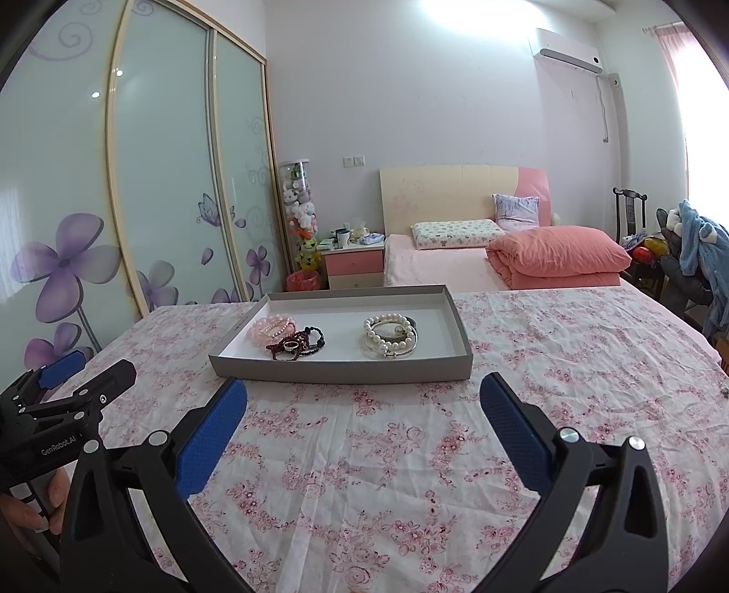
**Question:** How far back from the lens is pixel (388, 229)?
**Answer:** 7.3 ft

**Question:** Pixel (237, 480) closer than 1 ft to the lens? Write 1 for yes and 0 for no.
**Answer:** 1

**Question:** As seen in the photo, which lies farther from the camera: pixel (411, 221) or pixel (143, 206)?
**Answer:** Pixel (411, 221)

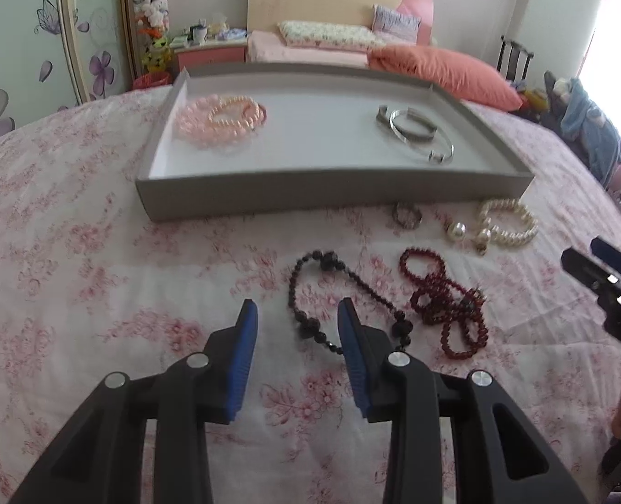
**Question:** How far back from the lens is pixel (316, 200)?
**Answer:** 0.6 ft

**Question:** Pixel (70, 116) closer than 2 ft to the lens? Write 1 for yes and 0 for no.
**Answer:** 1

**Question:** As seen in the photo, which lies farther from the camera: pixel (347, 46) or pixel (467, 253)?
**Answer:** Pixel (347, 46)

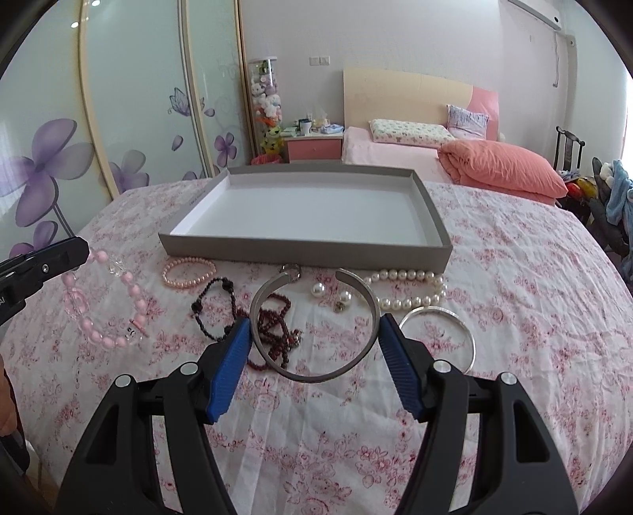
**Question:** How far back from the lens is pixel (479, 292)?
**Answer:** 0.7 ft

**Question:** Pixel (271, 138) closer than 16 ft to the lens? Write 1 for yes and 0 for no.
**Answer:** 1

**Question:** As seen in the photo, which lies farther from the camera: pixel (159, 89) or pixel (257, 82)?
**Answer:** Pixel (257, 82)

